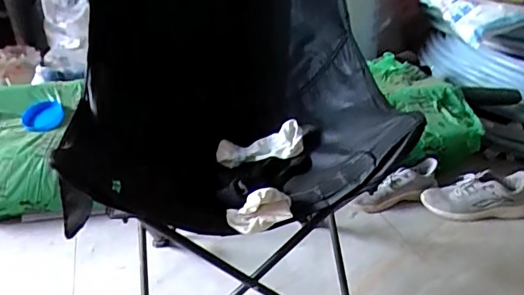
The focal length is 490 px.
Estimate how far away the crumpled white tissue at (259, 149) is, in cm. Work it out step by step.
Edges: (216, 159), (305, 132)
Actual size ≈ 18.5 cm
Apparent size = sqrt((305 - 216)^2 + (159 - 132)^2) = 93 px
Depth = focal length * actual size / apparent size = 490 * 18.5 / 93 = 97.5 cm
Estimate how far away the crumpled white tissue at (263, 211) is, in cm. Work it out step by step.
Edges: (228, 225), (289, 196)
Actual size ≈ 10.4 cm
Apparent size = sqrt((289 - 228)^2 + (225 - 196)^2) = 68 px
Depth = focal length * actual size / apparent size = 490 * 10.4 / 68 = 74.9 cm
